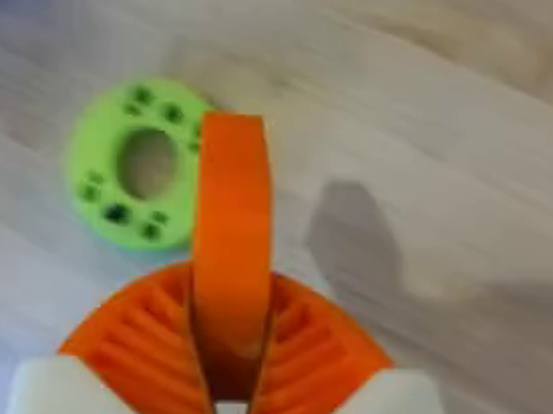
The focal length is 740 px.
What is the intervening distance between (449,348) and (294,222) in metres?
0.097

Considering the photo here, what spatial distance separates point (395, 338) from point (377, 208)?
0.065 metres

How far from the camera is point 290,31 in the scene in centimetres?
38.7

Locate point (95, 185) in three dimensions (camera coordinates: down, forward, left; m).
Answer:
(-0.011, 0.378, 0.094)

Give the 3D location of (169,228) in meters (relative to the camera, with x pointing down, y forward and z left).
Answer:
(0.011, 0.367, 0.054)

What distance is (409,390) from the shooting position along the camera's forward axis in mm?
151

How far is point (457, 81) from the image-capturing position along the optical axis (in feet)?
1.213

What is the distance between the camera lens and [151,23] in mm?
401

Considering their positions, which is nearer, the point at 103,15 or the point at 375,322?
the point at 375,322

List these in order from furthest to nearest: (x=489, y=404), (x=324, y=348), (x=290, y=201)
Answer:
(x=290, y=201) → (x=489, y=404) → (x=324, y=348)

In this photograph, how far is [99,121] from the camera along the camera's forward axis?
0.380 meters

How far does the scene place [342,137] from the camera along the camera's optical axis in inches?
14.82

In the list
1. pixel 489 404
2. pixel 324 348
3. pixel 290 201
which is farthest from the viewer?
pixel 290 201

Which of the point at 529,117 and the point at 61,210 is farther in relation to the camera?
the point at 61,210

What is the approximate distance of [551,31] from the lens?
1.198 ft

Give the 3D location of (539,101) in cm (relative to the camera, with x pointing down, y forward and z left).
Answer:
(-4.9, 36.2, -12.4)

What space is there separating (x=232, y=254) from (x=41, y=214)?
25.3 cm

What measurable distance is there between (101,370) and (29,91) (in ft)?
0.952

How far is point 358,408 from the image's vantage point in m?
0.146

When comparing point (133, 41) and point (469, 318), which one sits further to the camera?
point (133, 41)

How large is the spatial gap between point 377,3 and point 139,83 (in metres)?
0.126

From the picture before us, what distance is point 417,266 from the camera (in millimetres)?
362
